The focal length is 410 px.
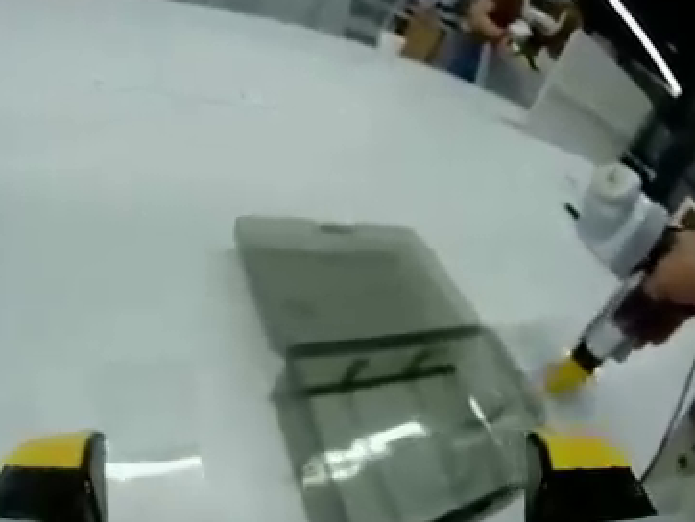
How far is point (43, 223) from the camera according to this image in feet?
0.794

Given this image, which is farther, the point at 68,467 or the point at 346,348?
the point at 346,348

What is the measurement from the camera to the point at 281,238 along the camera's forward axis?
1.003 feet

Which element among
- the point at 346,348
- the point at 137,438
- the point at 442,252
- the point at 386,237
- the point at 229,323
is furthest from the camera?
the point at 442,252

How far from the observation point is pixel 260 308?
0.816ft

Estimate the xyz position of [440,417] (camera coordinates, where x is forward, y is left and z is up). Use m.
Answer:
(0.273, -0.068, -0.111)

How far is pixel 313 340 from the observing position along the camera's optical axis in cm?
24.2

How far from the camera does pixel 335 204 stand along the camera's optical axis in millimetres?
405

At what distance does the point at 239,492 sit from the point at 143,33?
0.722 metres

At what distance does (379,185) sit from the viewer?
47.1cm

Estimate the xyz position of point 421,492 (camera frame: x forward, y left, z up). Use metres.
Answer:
(0.224, -0.049, -0.145)

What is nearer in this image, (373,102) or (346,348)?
(346,348)

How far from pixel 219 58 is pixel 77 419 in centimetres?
59.9

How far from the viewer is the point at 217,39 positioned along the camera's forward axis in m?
0.665

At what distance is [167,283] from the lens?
10.21 inches

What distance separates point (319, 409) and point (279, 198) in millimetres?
209

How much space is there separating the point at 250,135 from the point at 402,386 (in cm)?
32.1

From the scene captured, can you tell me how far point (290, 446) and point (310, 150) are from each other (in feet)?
1.124

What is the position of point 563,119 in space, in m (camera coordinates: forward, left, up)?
(1.121, -0.701, 0.447)

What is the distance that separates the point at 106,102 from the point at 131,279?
26.9 centimetres

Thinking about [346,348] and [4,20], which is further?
[4,20]

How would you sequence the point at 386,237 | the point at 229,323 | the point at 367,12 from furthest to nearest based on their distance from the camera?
the point at 367,12 > the point at 386,237 > the point at 229,323

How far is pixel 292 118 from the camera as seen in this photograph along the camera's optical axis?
51.3 centimetres
